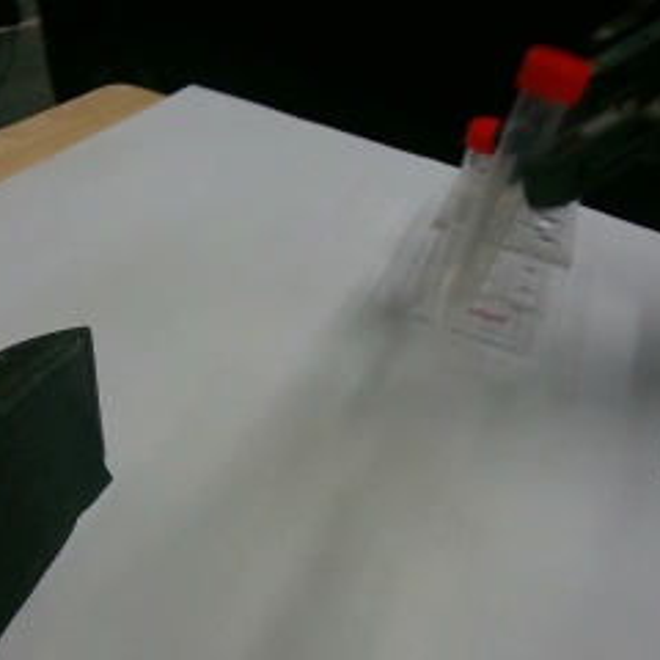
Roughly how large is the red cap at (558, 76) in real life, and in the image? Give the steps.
Actual size ≈ 2.0 cm
Edges: (523, 65), (583, 85)
Size in the image = √((583 − 523)² + (85 − 65)²) = 63 px
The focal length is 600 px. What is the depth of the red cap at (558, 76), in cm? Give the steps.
Depth = focal length × actual size / size in the image = 600 × 2.0 / 63 = 19.0 cm
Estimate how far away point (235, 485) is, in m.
0.282
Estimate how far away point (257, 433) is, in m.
0.306
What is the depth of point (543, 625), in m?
0.249
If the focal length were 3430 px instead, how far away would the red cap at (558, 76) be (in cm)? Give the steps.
Depth = focal length × actual size / size in the image = 3430 × 2.0 / 63 = 108.9 cm
